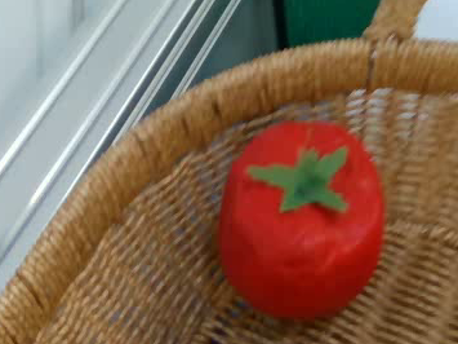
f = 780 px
the red pepper at (299, 216) depth (centimeters) = 28.5
the red pepper at (299, 216)_width (centimeters) = 6.2
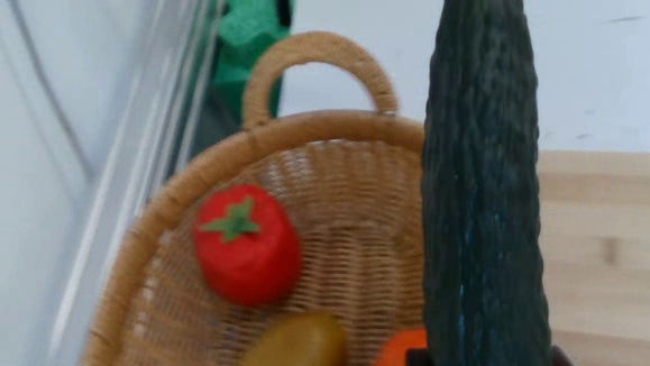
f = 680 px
the orange vegetable at (396, 362) depth (centimeters) = 35.1
the tomato at (245, 244)_width (centimeters) = 6.2
